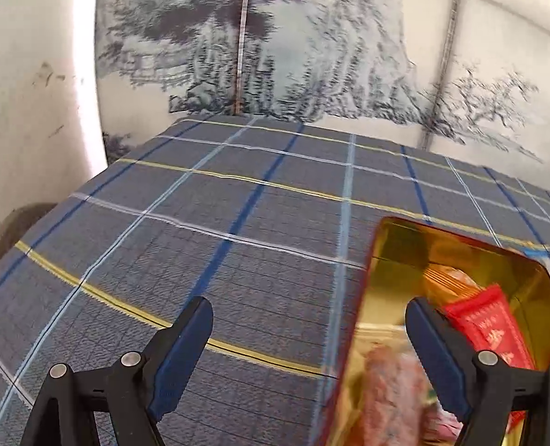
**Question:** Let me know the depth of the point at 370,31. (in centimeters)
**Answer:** 51.5cm.

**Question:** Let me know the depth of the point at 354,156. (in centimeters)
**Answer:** 45.2cm.

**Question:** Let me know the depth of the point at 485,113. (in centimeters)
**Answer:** 53.8cm.

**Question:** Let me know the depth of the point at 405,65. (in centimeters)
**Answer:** 54.4cm.

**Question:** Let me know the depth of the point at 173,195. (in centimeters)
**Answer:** 32.1cm.

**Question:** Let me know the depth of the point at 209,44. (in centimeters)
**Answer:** 59.2cm.

